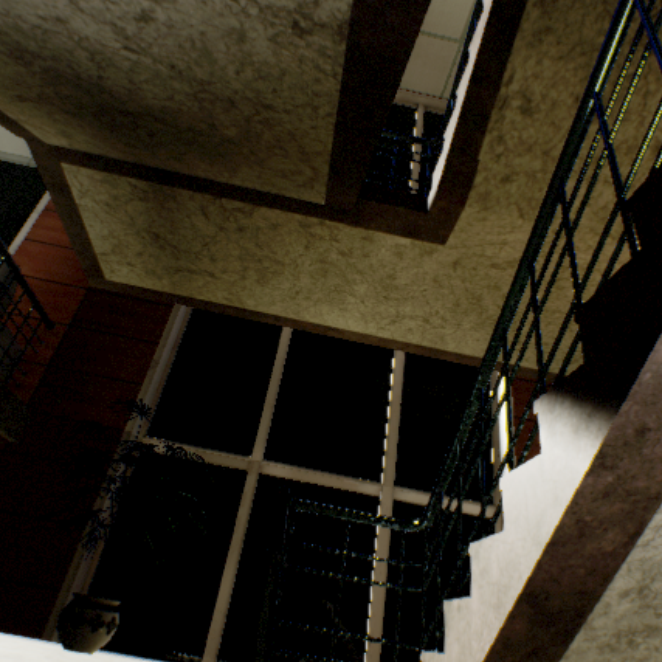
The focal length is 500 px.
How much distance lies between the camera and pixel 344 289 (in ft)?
16.5

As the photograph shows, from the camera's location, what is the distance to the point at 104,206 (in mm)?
4507

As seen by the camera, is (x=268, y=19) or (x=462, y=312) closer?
(x=268, y=19)

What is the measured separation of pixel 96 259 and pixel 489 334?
4.25 metres

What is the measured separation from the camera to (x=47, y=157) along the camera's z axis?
4.09m

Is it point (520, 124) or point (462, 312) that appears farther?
point (462, 312)

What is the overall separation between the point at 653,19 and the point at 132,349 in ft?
17.5

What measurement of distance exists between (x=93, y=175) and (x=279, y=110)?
2.53m

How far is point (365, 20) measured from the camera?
1.59 metres

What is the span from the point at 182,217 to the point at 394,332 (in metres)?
2.55

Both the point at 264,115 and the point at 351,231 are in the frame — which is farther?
the point at 351,231

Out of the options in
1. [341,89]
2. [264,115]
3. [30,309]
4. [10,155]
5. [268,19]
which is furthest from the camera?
[10,155]

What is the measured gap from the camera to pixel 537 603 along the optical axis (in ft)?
4.86

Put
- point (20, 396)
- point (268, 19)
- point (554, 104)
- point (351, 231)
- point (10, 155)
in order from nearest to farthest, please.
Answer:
1. point (268, 19)
2. point (554, 104)
3. point (351, 231)
4. point (20, 396)
5. point (10, 155)

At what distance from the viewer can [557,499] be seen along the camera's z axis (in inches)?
53.6

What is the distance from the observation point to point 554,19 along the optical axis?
10.8 ft

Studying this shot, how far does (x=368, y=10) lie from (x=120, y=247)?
13.5 ft

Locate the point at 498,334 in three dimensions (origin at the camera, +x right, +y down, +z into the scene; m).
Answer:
(0.75, 0.01, 2.23)

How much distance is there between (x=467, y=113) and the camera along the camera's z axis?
358 centimetres

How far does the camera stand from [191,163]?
3.61 m

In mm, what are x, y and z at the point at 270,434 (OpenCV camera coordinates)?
(-648, 1095, 5327)

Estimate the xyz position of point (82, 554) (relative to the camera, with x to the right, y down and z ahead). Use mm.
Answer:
(-2145, 1918, 4351)

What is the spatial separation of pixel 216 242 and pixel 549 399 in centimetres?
379
